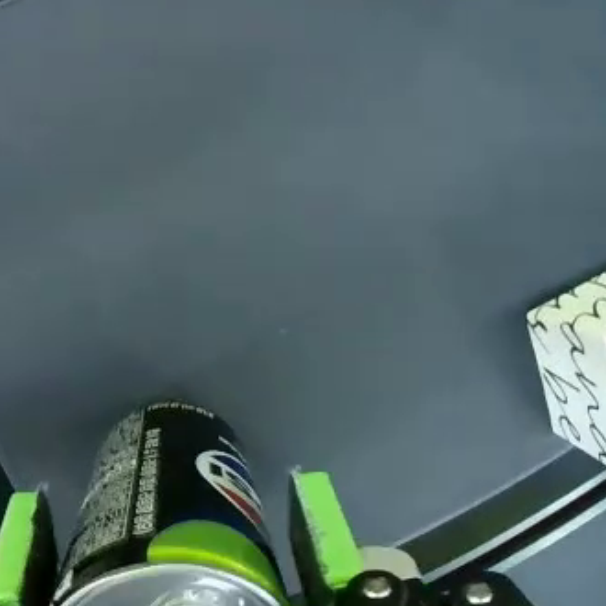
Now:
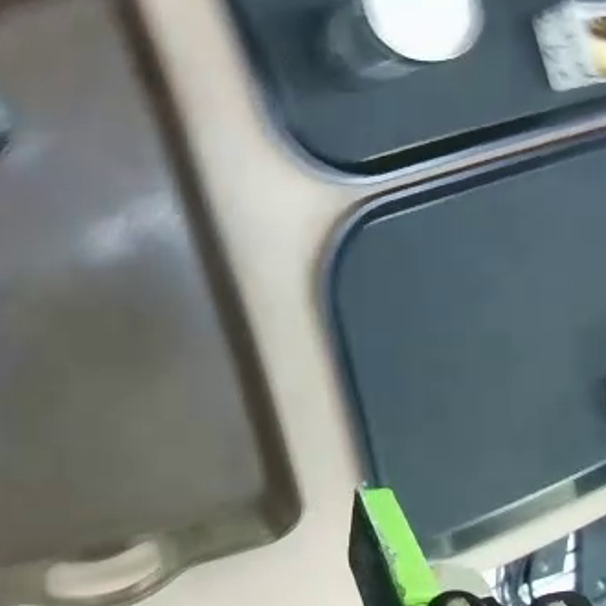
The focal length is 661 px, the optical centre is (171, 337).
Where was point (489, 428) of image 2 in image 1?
out of view
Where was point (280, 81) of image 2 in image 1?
hidden
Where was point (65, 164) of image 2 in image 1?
out of view
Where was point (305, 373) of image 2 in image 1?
out of view
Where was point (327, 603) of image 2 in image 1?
out of view
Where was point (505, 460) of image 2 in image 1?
out of view
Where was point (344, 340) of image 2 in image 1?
out of view
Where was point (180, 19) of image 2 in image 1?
out of view
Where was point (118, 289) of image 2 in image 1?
out of view
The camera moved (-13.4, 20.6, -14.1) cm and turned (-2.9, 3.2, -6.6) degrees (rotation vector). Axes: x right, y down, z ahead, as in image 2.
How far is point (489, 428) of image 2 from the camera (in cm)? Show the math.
In image 1: out of view, so can't triangulate
Depth by eye ≈ 43.3 cm
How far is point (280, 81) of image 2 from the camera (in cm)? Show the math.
In image 1: hidden, so can't triangulate
Depth by eye ≈ 37.3 cm
